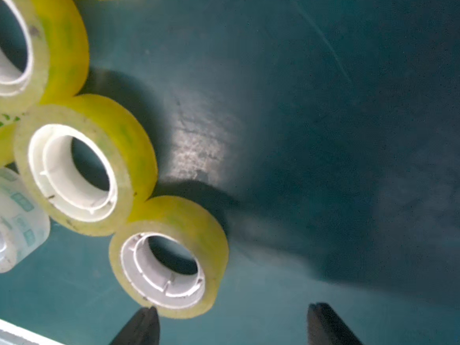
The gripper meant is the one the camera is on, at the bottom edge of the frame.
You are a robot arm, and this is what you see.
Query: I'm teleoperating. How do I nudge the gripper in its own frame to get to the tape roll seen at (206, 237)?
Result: 0.8 cm to the left; 2.5 cm up; 1.8 cm forward
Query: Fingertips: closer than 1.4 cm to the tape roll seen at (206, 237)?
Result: no
